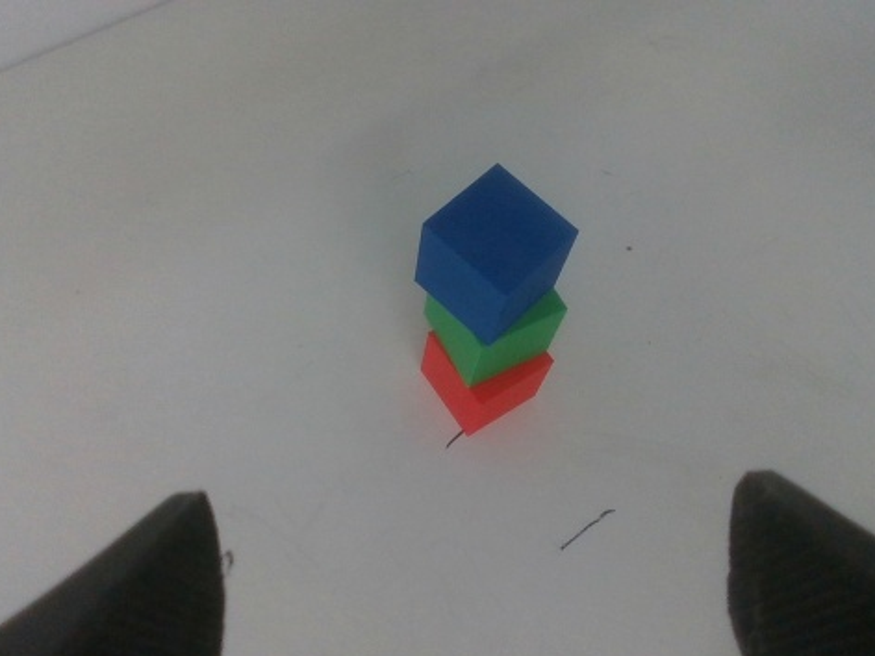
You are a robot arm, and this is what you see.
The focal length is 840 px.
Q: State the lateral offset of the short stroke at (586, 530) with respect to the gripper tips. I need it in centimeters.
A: Looks like 6.9 cm right.
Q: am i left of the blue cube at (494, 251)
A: Yes.
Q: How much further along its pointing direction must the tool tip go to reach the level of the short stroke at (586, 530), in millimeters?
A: 286 mm more.
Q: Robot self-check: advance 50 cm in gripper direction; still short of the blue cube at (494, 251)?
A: No.
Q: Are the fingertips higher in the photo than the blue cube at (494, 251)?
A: No.
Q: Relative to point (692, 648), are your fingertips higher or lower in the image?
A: In the image, the fingertips appear higher than point (692, 648).
